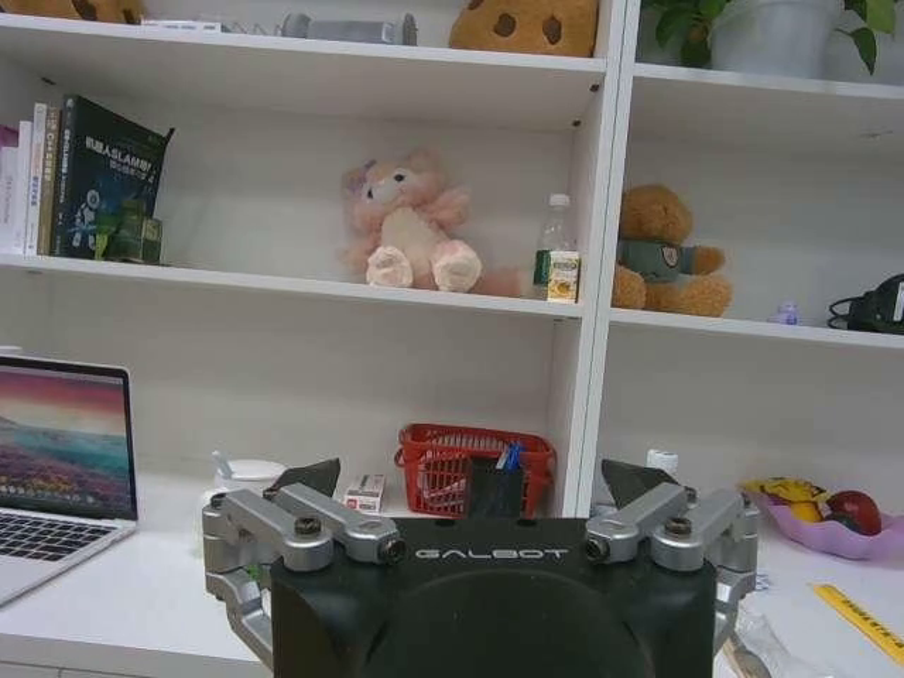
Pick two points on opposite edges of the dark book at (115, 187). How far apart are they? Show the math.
Real size ≈ 17.8 cm
Endpoints: (56, 173), (155, 197)
Apparent size = √((155 − 56)² + (197 − 173)²) = 102 px
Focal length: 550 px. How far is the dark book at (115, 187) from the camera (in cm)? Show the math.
Depth = focal length × real size / apparent size = 550 × 17.8 / 102 = 96.0 cm
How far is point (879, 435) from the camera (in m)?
1.009
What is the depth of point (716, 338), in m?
1.012
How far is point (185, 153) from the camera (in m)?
1.035
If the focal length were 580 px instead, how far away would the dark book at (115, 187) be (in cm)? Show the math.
Depth = focal length × real size / apparent size = 580 × 17.8 / 102 = 101.2 cm
